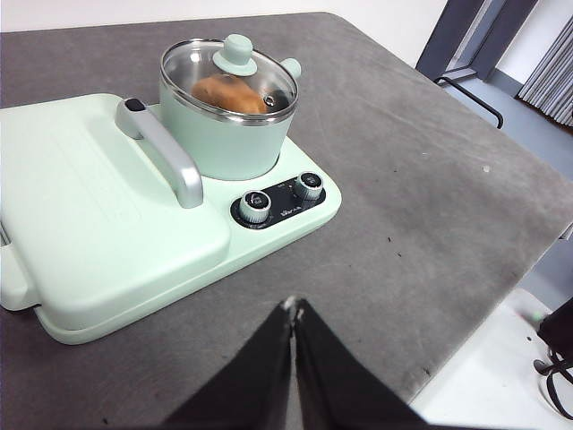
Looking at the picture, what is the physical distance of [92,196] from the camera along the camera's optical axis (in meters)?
0.365

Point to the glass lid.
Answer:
[229,77]

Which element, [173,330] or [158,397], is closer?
[158,397]

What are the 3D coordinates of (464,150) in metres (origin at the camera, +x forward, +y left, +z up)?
(0.800, -0.335, 0.126)

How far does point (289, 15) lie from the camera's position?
1.014 metres

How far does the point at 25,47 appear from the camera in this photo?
62.6 centimetres

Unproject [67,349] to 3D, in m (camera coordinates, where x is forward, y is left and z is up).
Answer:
(0.358, 0.197, -0.118)

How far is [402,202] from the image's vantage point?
636mm

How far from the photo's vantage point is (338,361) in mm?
85

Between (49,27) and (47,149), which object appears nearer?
(47,149)

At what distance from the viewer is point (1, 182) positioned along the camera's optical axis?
1.149 feet

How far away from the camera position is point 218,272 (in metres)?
0.401

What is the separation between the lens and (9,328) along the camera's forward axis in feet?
1.166

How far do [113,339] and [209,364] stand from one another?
90mm

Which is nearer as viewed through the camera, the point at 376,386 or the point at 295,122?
the point at 376,386

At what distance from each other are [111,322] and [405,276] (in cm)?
35.5

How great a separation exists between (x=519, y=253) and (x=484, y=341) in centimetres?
20.5

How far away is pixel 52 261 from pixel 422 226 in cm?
48.0
